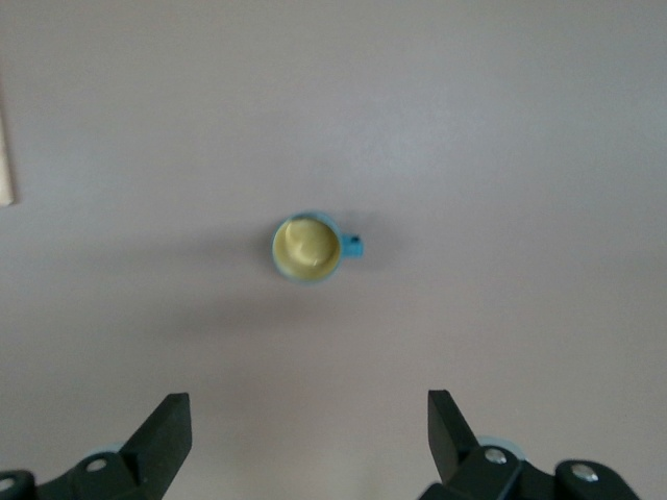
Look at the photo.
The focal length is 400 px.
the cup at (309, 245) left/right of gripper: left
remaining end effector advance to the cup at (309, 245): 39.5 cm
